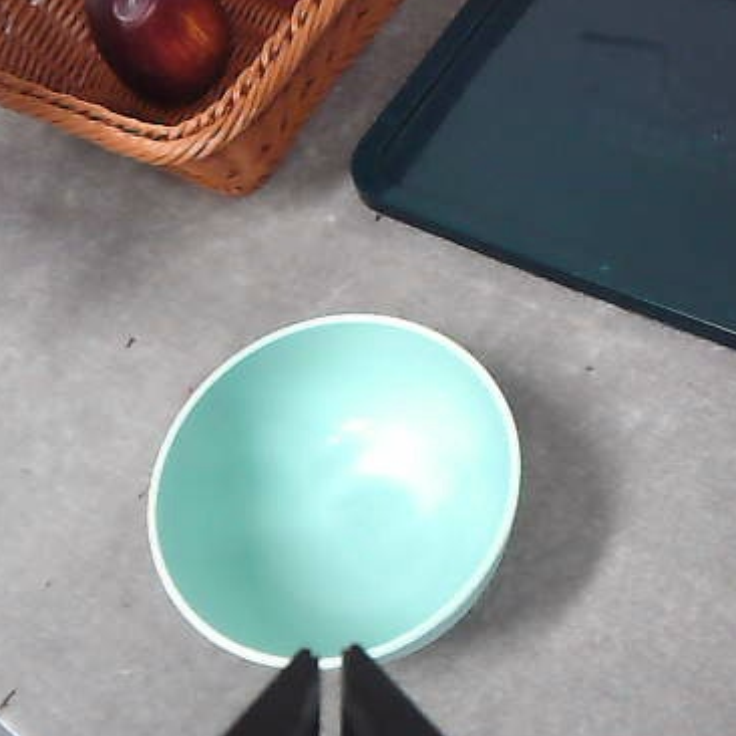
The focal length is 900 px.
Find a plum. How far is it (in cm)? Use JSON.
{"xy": [155, 31], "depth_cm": 40.7}
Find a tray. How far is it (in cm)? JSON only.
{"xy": [692, 163], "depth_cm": 35.1}
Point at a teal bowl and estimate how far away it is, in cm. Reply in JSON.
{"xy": [334, 487], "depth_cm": 34.1}
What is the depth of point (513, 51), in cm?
40.5
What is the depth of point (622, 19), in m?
0.394
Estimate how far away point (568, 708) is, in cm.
28.4
